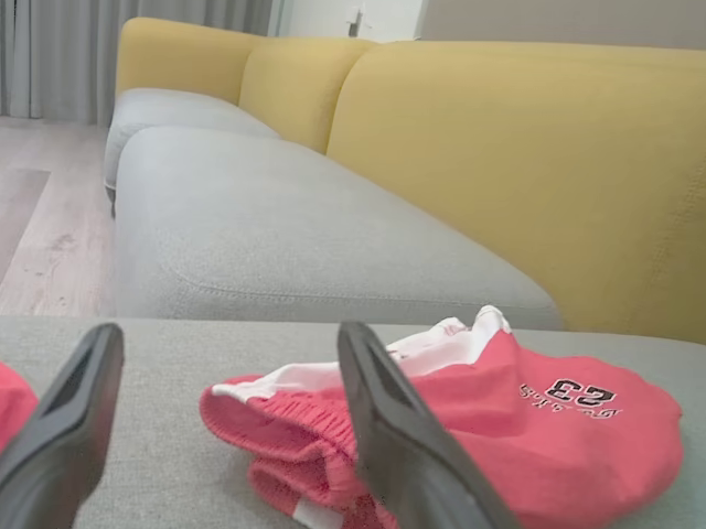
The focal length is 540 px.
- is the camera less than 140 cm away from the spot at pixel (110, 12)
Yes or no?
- no
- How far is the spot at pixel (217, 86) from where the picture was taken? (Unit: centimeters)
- 259.5 cm
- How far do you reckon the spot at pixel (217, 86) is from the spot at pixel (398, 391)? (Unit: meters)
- 2.736 m
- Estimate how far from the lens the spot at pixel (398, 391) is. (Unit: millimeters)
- 93 mm
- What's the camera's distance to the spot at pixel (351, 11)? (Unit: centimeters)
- 233.5 cm
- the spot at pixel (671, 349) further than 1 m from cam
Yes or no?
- no
